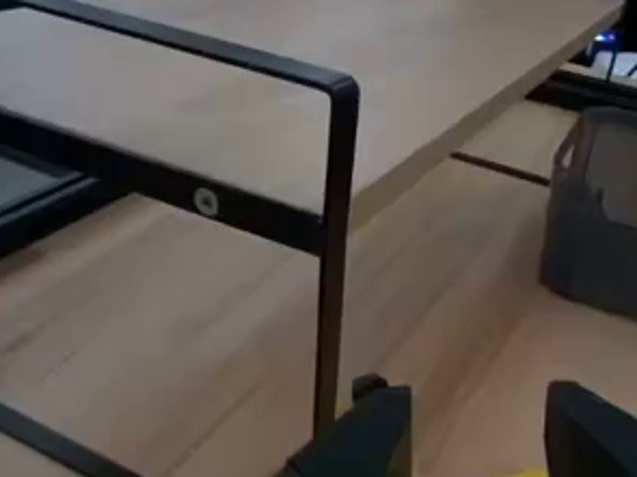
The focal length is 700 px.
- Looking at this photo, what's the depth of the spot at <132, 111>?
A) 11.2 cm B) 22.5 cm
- B
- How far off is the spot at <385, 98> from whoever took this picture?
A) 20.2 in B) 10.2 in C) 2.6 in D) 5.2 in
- B
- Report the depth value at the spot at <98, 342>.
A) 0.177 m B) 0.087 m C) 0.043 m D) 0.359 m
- D
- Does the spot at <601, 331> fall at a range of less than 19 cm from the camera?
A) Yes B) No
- B
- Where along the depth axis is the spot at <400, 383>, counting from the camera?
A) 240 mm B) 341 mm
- B
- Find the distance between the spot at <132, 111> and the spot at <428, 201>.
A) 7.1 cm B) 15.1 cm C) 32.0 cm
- C
